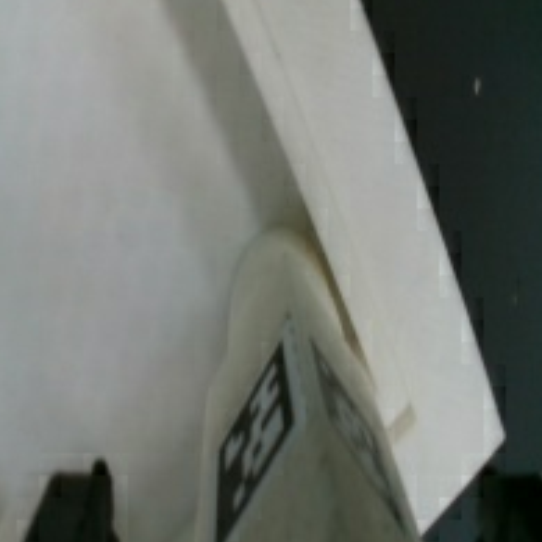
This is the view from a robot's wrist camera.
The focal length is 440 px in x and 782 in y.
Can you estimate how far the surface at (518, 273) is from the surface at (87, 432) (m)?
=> About 0.150 meters
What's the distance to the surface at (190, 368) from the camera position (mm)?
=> About 147 millimeters
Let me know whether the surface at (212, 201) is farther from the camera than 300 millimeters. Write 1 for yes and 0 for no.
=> 0
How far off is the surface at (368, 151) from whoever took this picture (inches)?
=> About 4.4 inches
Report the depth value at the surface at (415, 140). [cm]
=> About 14.1 centimeters
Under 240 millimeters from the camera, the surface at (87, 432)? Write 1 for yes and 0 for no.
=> 1
